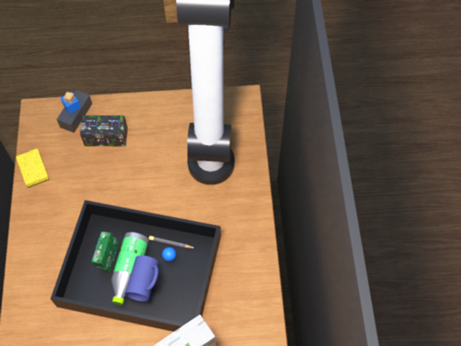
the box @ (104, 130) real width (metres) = 0.1
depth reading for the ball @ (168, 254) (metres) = 1.9
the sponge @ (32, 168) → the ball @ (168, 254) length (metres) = 0.5
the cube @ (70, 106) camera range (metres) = 2.1
